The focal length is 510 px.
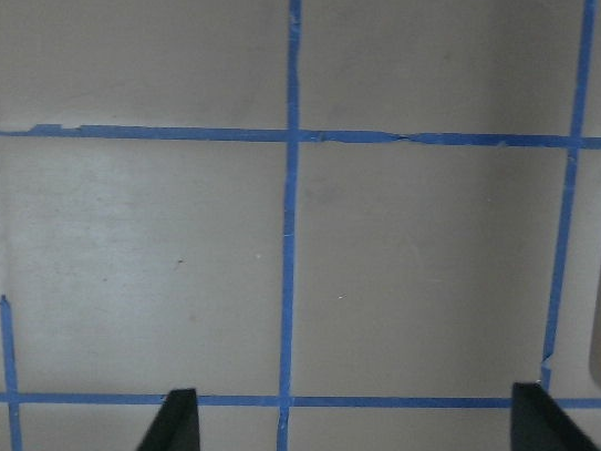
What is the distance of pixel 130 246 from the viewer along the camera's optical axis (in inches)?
17.59

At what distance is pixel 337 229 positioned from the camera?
0.443 m

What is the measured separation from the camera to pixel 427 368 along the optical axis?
46.9 centimetres

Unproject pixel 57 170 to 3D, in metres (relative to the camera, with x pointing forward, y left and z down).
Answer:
(0.433, 0.204, -0.046)

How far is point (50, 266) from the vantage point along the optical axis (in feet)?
1.479

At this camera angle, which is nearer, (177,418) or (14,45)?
(177,418)

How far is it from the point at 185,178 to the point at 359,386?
24.3 centimetres

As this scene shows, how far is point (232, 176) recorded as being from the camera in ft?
1.423

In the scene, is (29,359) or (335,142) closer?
(335,142)

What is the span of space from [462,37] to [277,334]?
298 mm

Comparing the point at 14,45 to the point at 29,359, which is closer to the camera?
the point at 14,45

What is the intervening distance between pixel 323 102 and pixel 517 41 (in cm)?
16.6

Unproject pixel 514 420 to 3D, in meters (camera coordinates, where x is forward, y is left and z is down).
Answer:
(0.144, -0.060, 0.055)

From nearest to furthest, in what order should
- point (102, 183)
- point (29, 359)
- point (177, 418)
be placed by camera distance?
point (177, 418), point (102, 183), point (29, 359)

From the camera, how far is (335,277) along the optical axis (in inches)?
17.78

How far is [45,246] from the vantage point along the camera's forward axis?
0.447m

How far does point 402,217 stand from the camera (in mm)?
440

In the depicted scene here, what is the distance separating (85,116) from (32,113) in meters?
0.043

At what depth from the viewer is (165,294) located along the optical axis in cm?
45.6

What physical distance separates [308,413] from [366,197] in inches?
8.20

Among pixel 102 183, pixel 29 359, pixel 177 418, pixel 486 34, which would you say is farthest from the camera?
pixel 29 359

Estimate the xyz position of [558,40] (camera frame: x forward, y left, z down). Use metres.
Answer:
(0.407, -0.211, -0.152)

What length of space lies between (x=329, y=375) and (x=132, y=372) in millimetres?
178
